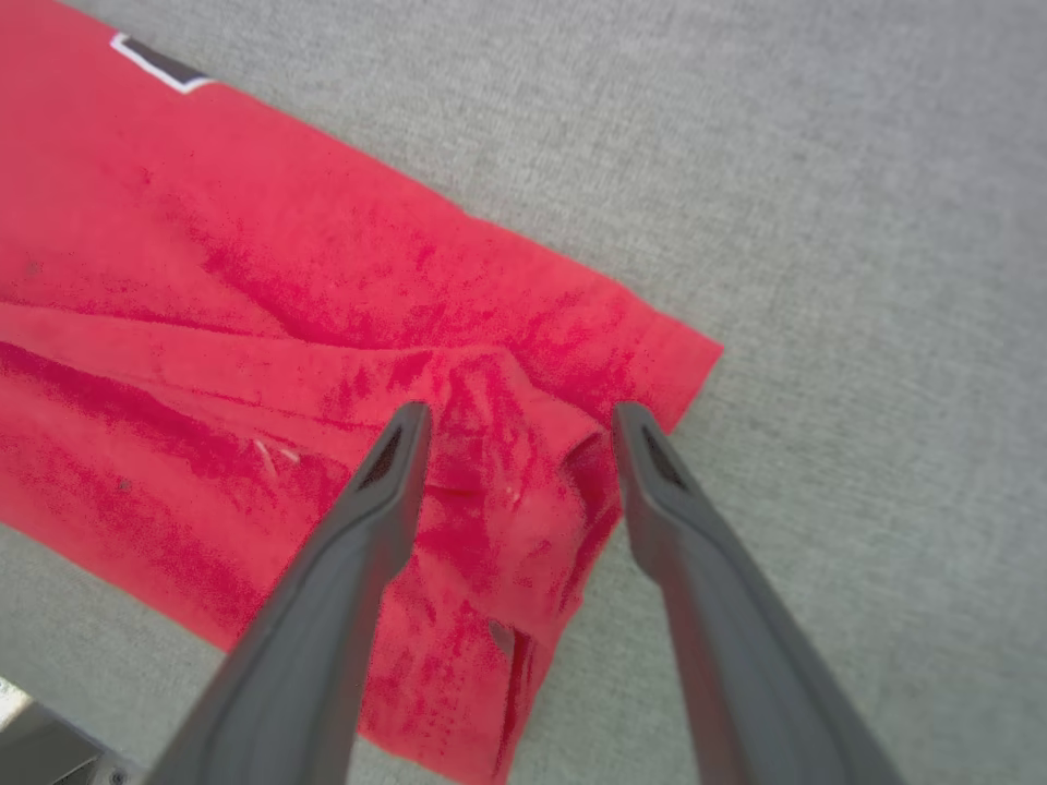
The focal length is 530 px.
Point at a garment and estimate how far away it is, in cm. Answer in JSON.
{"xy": [89, 273], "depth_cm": 14.4}
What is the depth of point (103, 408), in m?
0.14
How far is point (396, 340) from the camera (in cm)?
13.5
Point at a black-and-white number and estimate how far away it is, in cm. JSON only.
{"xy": [154, 60], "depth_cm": 14.8}
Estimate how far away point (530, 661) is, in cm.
12.6
